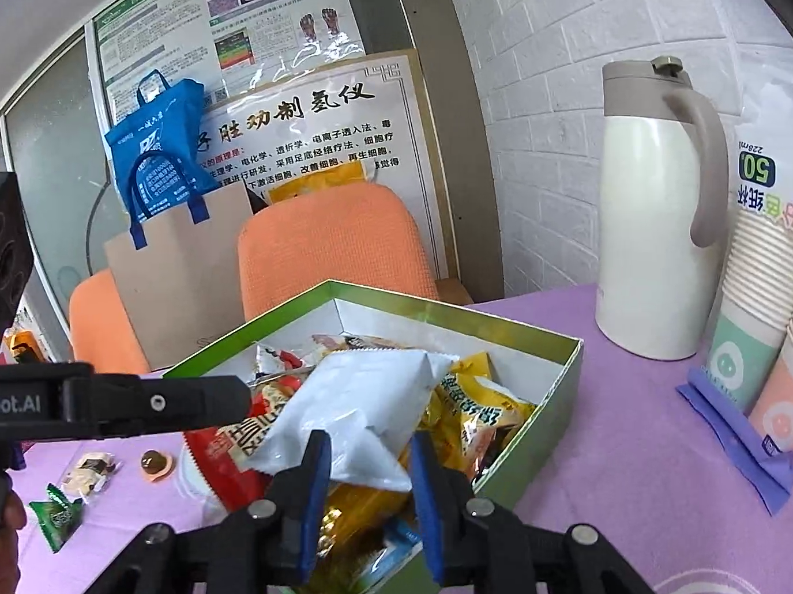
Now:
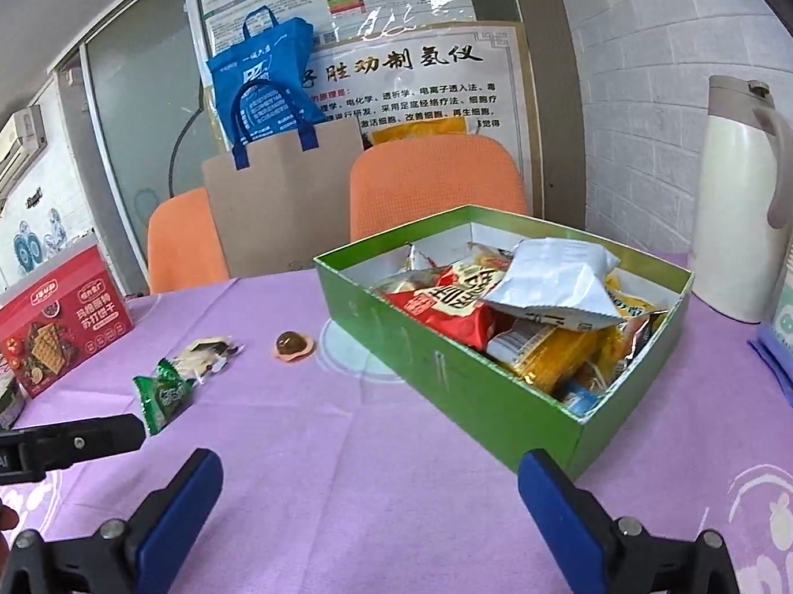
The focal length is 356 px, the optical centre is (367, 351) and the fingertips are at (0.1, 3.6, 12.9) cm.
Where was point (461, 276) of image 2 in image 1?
[271, 402]
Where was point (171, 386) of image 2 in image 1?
[60, 510]
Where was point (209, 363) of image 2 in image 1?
[91, 482]
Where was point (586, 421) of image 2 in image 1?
out of view
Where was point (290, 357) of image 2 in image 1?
[154, 477]
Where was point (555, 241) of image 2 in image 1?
[351, 361]
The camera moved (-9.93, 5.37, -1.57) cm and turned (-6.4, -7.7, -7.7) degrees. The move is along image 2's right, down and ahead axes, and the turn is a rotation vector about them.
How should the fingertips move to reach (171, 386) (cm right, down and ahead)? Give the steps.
Match in image 1: (60, 510)
Lens distortion: too large to triangulate
Depth by eye ~ 27.8 cm
Right of the camera ~ -17.2 cm
Down from the camera ~ 3.1 cm
Offset = (right, down, depth) - fingertips = (-17.2, 3.1, 27.8) - (0.1, 3.6, 12.9) = (-17.3, -0.5, 14.9) cm
Would the fingertips close on that exact spot? no
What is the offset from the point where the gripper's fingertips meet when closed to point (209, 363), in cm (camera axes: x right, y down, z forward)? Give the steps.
Match in image 1: (91, 482)
Lens distortion: too large to triangulate
Depth by eye ~ 32.2 cm
Right of the camera ~ -15.4 cm
Down from the camera ~ 1.1 cm
Offset = (right, down, depth) - fingertips = (-15.4, 1.1, 32.2) - (0.1, 3.6, 12.9) = (-15.5, -2.5, 19.3) cm
Would the fingertips close on that exact spot? no
